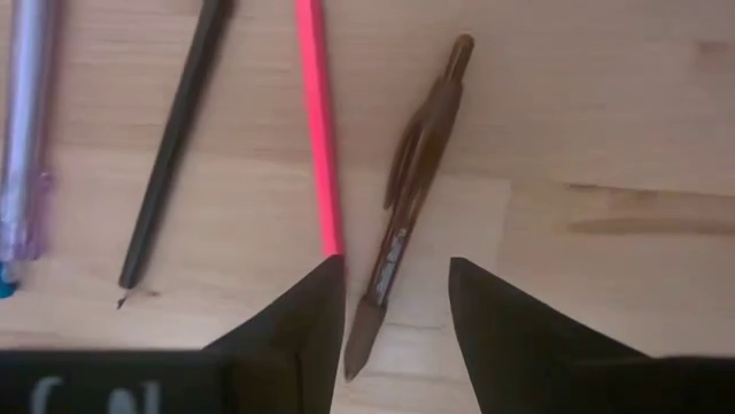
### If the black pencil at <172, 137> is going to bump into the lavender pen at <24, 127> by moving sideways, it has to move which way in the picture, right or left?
left

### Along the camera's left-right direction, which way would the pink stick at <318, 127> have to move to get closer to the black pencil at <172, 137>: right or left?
left

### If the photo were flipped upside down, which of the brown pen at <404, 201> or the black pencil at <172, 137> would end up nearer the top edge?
the brown pen

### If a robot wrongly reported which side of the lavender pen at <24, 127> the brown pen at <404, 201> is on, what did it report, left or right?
left

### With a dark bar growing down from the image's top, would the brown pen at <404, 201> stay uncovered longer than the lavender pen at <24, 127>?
yes

